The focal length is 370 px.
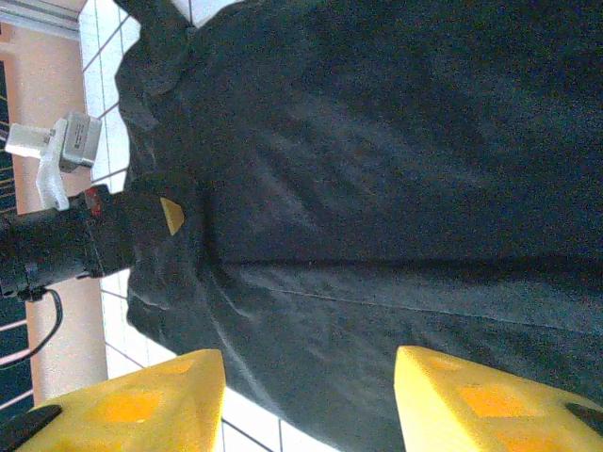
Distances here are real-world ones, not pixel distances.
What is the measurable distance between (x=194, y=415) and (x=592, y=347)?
0.17m

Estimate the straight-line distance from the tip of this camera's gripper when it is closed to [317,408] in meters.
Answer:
0.21

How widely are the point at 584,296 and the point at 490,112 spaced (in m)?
0.09

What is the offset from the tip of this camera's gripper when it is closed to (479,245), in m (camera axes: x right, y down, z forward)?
(0.088, -0.027, 0.094)

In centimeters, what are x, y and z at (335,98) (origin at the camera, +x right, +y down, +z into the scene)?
(2.3, -8.8, 24.7)

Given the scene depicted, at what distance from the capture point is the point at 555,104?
16.1 centimetres

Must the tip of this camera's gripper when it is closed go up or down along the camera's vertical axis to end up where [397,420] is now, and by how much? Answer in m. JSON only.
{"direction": "down", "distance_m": 0.084}

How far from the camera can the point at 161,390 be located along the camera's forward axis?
0.229 feet

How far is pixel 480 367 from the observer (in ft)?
0.25

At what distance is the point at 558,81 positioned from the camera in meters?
0.16

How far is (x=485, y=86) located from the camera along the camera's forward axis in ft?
0.59

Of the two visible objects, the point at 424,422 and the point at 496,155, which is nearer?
the point at 424,422

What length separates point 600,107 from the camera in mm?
150

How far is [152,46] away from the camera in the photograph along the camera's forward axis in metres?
0.42

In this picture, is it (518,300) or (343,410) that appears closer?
(518,300)

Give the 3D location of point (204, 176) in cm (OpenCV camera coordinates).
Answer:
(-9.7, -5.4, 37.6)

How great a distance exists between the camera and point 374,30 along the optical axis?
0.22 metres

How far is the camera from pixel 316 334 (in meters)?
0.28

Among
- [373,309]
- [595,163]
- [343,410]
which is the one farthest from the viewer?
[343,410]

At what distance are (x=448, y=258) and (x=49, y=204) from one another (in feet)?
0.96

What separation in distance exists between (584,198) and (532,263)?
0.114ft

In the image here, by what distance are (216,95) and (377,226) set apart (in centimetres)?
21.6

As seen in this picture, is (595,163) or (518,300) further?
(518,300)

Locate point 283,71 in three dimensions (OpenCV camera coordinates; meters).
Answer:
(-0.014, -0.121, 0.282)

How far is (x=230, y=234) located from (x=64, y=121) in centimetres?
16.0

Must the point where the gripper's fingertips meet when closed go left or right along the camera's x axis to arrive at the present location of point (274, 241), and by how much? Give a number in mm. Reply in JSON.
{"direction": "left", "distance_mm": 24}

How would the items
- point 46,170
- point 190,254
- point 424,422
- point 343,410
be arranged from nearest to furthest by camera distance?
point 424,422 < point 343,410 < point 46,170 < point 190,254
